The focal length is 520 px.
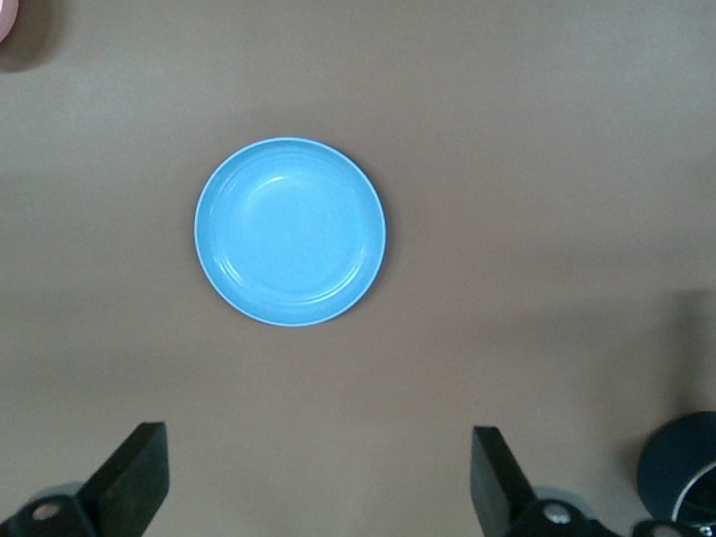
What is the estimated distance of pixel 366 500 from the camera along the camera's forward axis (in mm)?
636

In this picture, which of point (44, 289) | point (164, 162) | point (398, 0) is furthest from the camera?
point (44, 289)

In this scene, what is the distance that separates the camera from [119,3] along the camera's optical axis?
1.682 feet

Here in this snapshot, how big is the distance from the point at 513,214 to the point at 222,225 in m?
0.312

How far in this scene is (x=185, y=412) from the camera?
2.017ft

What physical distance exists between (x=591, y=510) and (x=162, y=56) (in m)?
0.715

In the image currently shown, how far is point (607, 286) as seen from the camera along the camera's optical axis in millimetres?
569

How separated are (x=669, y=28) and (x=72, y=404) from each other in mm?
775

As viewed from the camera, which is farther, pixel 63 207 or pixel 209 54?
pixel 63 207

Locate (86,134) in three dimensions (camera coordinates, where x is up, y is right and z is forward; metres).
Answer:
(0.143, -0.290, 0.544)

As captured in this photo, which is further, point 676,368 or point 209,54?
point 676,368

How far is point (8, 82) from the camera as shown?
1.748ft

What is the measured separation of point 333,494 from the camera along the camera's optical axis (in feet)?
2.085

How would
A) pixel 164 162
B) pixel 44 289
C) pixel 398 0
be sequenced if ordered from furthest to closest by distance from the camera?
1. pixel 44 289
2. pixel 164 162
3. pixel 398 0

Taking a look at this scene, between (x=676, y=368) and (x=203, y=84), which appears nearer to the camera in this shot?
(x=203, y=84)

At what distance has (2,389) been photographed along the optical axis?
61.4 centimetres

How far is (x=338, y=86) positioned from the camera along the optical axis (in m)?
0.526

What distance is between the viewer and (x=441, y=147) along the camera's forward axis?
0.538 metres

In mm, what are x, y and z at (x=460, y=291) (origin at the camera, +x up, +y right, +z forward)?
(-26, 113, 574)

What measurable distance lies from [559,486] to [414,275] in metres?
0.316

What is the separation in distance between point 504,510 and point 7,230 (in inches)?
24.67

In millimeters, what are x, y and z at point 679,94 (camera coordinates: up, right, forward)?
(179, 330, 520)

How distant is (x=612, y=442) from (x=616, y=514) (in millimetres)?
98
